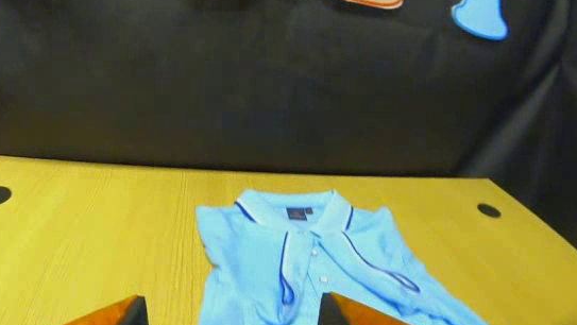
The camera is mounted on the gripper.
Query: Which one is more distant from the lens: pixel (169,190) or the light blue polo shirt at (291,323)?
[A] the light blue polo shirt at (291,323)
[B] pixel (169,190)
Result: B
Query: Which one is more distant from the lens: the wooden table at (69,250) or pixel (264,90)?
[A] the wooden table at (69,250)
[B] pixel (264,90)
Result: B
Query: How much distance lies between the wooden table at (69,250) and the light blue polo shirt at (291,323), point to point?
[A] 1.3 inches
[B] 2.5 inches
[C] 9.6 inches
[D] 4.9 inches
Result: C
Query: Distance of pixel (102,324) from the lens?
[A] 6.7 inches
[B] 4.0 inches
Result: B
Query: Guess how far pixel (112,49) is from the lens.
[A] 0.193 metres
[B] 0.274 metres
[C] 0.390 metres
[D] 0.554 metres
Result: C
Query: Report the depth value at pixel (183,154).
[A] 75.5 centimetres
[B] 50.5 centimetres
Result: B
